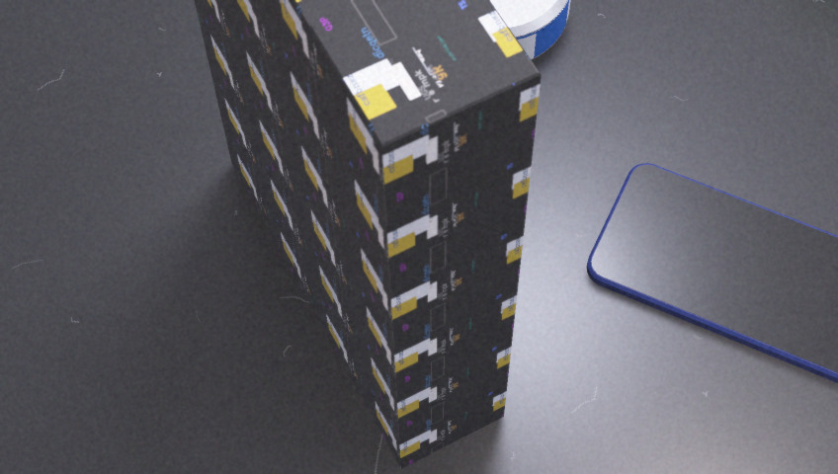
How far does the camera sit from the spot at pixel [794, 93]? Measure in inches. Depth: 32.7 in.
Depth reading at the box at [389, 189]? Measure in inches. Roughly 19.4 in from the viewpoint.
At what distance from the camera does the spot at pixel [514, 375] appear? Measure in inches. 29.6 in from the camera.
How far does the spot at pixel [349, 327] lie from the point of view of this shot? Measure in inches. 27.0 in.
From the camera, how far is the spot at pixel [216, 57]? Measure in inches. 27.5 in.
